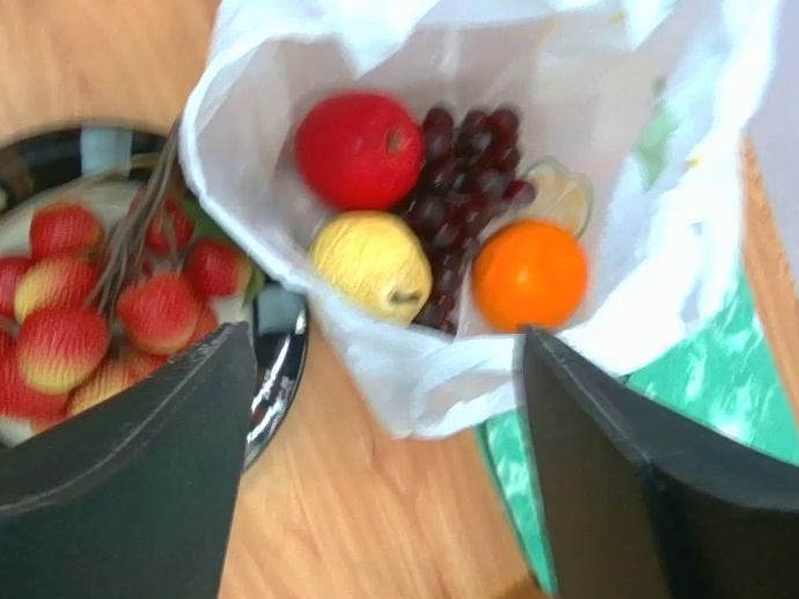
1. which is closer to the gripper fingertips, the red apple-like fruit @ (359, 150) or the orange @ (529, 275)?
red apple-like fruit
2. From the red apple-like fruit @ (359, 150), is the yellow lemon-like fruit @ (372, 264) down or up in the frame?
down
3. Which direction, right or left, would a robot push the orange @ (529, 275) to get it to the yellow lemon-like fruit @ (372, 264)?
left
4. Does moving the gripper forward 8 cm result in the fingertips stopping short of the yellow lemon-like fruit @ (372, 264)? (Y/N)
Y
